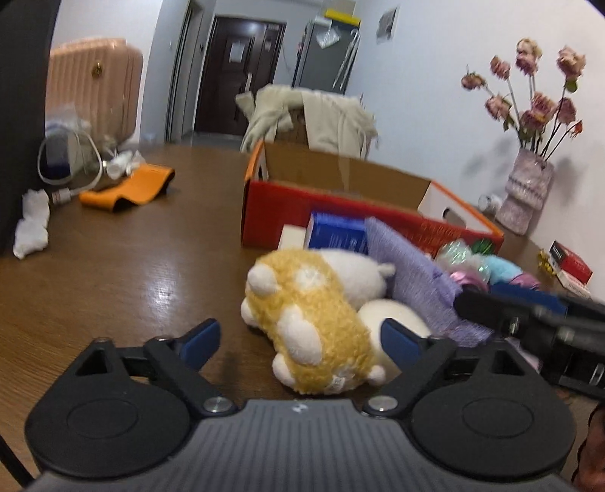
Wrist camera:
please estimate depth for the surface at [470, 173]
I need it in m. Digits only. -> 0.960
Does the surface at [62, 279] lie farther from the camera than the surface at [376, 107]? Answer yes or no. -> No.
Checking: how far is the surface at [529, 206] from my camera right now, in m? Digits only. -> 0.590
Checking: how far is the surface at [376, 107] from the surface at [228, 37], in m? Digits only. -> 3.283
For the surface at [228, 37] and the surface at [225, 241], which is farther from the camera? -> surface at [228, 37]
